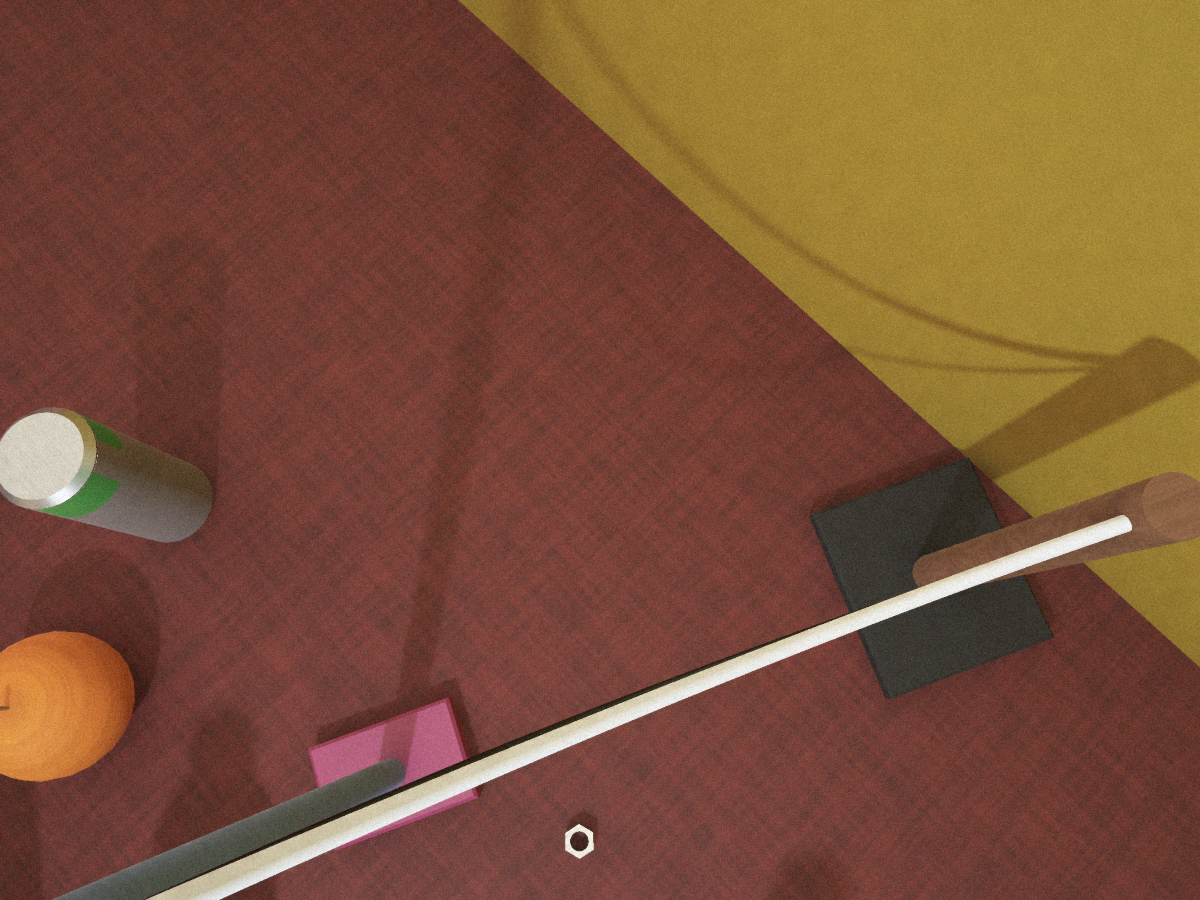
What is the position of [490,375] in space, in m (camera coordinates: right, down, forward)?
(-0.073, -0.050, 0.573)

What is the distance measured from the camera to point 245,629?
1.765ft

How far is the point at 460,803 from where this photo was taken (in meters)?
0.497

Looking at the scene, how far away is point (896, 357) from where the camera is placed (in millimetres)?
526

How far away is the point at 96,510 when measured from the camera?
453 millimetres

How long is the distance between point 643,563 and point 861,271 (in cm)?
21.8

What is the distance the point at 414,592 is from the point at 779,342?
28.9cm

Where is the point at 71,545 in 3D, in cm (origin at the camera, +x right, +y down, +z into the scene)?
(-34.3, 6.2, 55.4)

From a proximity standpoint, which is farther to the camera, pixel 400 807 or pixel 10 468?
pixel 10 468

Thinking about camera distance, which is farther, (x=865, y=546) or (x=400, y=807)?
(x=865, y=546)

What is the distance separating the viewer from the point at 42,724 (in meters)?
0.457

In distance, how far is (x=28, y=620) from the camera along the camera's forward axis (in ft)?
1.782

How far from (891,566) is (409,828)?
1.080 feet

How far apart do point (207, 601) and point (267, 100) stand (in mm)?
364

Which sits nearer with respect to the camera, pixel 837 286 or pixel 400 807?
pixel 400 807

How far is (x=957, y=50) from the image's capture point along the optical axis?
0.323 meters

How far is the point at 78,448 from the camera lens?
1.407 ft

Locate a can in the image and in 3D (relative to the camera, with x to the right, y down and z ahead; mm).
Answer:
(101,477), at (-256, 14, 438)
